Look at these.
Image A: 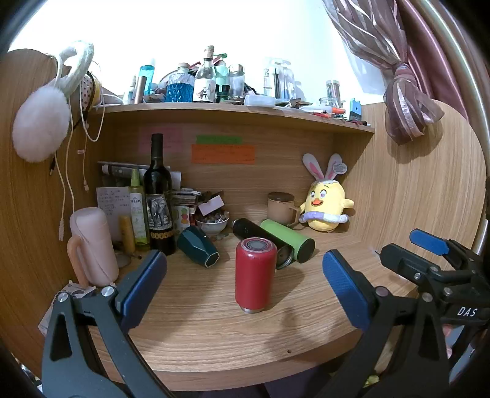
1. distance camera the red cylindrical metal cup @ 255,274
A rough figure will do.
Looks like 0.25 meters.
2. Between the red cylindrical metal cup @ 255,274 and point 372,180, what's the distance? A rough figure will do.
Approximately 0.48 meters.
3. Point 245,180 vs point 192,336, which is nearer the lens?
Should be point 192,336.
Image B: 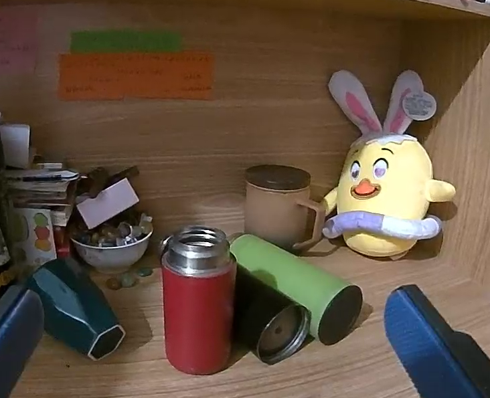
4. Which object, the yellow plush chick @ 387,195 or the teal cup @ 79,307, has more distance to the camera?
The more distant is the yellow plush chick.
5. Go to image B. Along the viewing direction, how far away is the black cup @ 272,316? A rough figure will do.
0.35 meters, roughly.
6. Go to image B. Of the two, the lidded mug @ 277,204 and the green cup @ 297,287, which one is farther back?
It's the lidded mug.
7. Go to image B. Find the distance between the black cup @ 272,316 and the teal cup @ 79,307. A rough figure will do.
Around 0.17 meters.
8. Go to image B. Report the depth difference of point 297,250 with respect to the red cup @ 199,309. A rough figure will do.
I'd say 0.24 meters.
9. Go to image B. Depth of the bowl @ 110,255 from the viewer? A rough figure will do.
Somewhere near 0.47 meters.
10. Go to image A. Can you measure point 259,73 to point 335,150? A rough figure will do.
Approximately 0.41 meters.
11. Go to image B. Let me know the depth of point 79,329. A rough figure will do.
That's 0.33 meters.
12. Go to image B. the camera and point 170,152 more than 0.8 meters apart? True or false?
False
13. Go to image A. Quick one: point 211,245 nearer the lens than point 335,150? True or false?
True
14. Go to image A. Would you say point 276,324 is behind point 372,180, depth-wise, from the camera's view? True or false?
False
